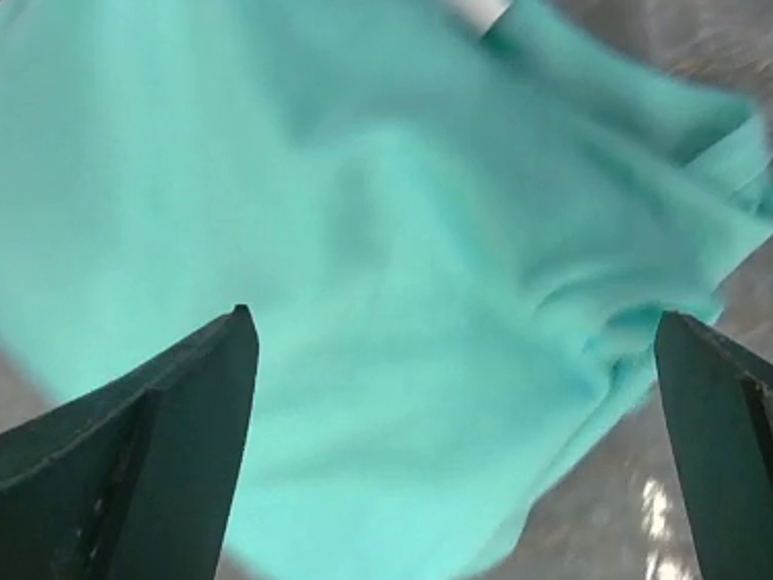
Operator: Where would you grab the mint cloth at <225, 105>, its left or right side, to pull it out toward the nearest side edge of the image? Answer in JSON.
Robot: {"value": "left"}
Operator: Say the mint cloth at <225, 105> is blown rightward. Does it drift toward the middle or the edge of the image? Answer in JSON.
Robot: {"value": "the middle"}
